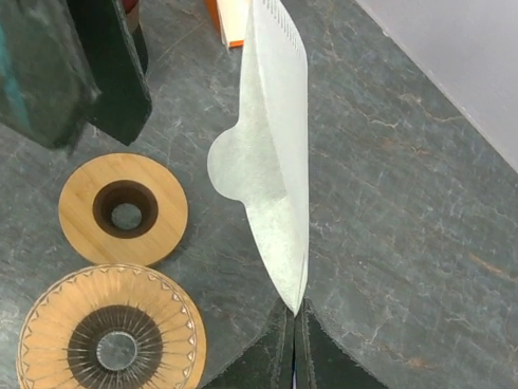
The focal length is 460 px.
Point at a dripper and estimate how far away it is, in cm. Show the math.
Position in the image: (113, 340)
Edges: (21, 328), (204, 328)
Span in the image = 204 − 21 = 183 px
Actual span ≈ 11.6 cm
Depth = focal length × actual span ÷ span in the image = 460 × 11.6 ÷ 183 = 29.2 cm
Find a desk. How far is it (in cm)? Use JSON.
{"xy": [446, 233], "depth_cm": 60.2}
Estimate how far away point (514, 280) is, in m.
0.621
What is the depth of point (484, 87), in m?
0.620
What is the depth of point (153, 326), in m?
0.318
